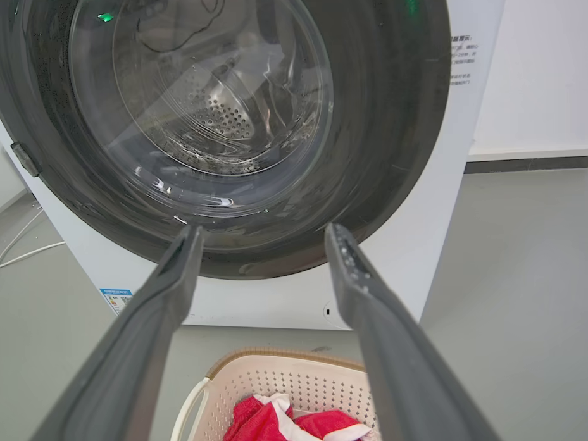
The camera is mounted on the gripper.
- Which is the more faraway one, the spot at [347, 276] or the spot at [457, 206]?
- It's the spot at [457, 206].
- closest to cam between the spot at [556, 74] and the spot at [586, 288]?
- The spot at [586, 288] sits closer.
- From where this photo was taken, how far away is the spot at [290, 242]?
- The depth is 16.7 inches.
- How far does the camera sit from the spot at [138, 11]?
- I'd estimate 12.4 inches.
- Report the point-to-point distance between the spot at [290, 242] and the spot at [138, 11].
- It's about 12.8 inches.
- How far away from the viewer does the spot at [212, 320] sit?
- The spot at [212, 320] sits about 24.7 inches away.
